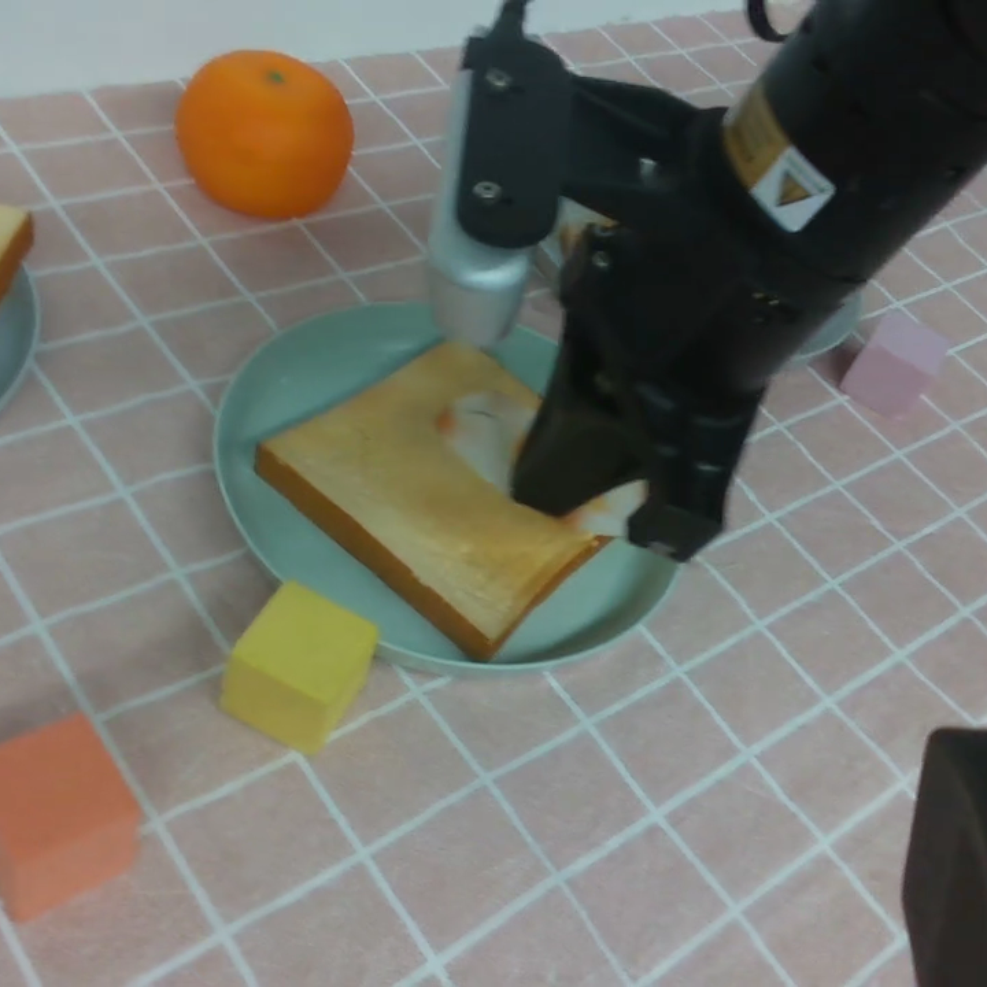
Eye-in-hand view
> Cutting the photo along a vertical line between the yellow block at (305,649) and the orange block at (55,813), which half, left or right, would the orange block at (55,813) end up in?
left
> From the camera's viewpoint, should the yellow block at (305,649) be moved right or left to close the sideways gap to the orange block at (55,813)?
left
